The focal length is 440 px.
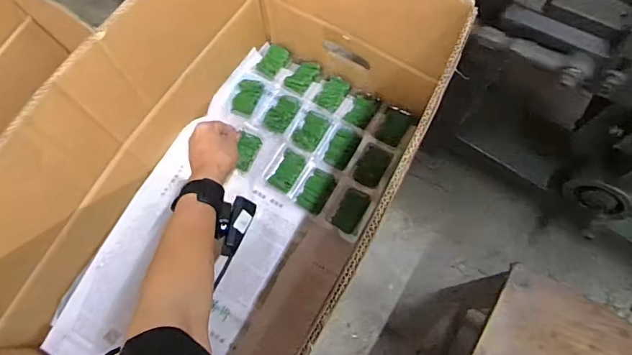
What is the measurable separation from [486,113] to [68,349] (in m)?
1.163

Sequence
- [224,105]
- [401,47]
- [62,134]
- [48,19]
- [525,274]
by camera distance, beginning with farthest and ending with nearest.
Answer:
[48,19] > [224,105] > [525,274] > [401,47] > [62,134]

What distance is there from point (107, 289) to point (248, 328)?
0.693ft

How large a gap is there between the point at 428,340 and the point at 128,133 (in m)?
0.825

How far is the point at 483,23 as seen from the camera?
0.679 meters

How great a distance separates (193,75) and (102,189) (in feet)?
0.695

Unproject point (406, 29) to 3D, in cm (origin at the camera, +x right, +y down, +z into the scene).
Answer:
(11.4, -18.7, 54.8)

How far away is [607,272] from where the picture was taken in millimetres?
1096

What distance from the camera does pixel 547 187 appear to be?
0.967m

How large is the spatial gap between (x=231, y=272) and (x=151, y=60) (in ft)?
1.026

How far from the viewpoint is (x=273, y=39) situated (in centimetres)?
76.0

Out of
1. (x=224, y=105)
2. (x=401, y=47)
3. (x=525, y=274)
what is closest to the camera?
(x=401, y=47)

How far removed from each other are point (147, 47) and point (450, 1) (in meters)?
0.358

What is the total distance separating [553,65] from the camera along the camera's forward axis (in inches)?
24.36

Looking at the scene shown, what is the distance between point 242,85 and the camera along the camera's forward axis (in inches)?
28.75

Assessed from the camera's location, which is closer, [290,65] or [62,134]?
[62,134]

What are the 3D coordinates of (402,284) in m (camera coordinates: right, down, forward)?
(0.219, 0.270, 1.100)

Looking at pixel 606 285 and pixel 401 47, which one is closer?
pixel 401 47

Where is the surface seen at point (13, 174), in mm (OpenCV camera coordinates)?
(-306, -3, 440)

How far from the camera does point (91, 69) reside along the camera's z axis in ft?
1.529

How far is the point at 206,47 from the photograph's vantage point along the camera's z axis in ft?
2.133

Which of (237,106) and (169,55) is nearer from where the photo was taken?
(169,55)

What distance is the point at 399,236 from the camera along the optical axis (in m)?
1.122
